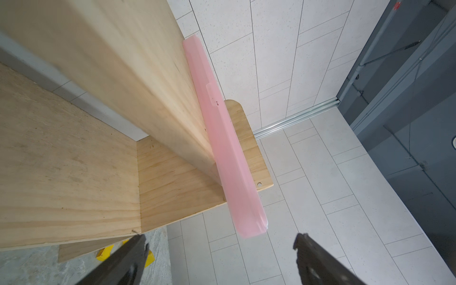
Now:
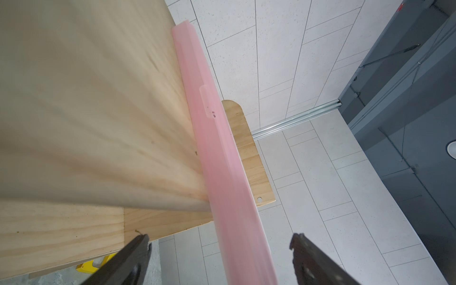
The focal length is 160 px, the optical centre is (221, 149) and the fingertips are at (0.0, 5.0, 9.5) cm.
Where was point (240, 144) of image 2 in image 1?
[241, 137]
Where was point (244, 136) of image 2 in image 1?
[244, 130]
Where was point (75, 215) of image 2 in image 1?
[102, 200]
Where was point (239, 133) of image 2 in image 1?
[240, 128]
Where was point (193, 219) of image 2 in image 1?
[201, 204]
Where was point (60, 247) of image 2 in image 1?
[92, 224]
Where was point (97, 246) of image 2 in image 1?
[119, 227]
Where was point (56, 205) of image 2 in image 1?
[88, 189]
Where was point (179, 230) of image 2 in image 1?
[189, 214]
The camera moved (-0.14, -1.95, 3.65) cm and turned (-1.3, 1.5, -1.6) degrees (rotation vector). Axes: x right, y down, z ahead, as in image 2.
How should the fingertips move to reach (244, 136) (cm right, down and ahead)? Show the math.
In image 1: (244, 130)
Lens distortion: small
Corrected for the turn = (244, 130) rotated by (1.3, -1.5, 1.6) degrees = (240, 127)
Parallax in y = 127 - 136 = -9 px, too small to triangulate
Depth ~ 27.8 cm
Right of the camera ~ 3.9 cm
Down from the camera ~ -2.1 cm
Offset = (right, down, depth) - fingertips = (3.9, -2.1, 27.8) - (0.0, 5.0, 9.5) = (3.9, -7.1, 18.3) cm
Between the fingers? no
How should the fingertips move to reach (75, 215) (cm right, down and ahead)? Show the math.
In image 1: (102, 200)
Lens distortion: small
Corrected for the turn = (102, 200) rotated by (1.3, -1.5, 1.6) degrees = (95, 194)
Parallax in y = 194 - 215 = -21 px
Pixels from centre = 194 - 149 = 45 px
Depth = (focal length * move down - pixels from centre * move ahead) / parallax = (160 * (-1.95) - 45 * 3.65) / (-21) = (-312 - 164.25) / (-21) = -476.25 / (-21) = 22.7 cm
Right of the camera ~ -20.9 cm
Down from the camera ~ 8.7 cm
Offset = (right, down, depth) - fingertips = (-20.9, 8.7, 22.7) - (0.0, 5.0, 9.5) = (-20.9, 3.7, 13.2) cm
Between the fingers? no
